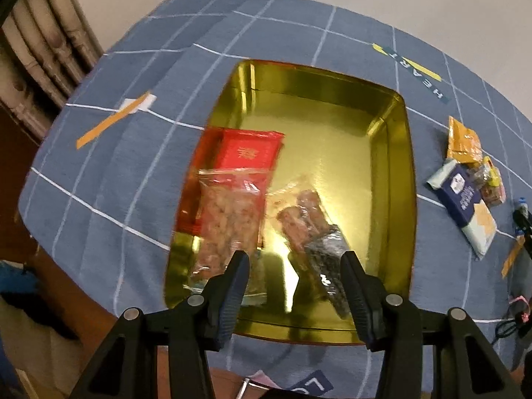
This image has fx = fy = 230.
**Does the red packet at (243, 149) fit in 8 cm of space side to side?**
yes

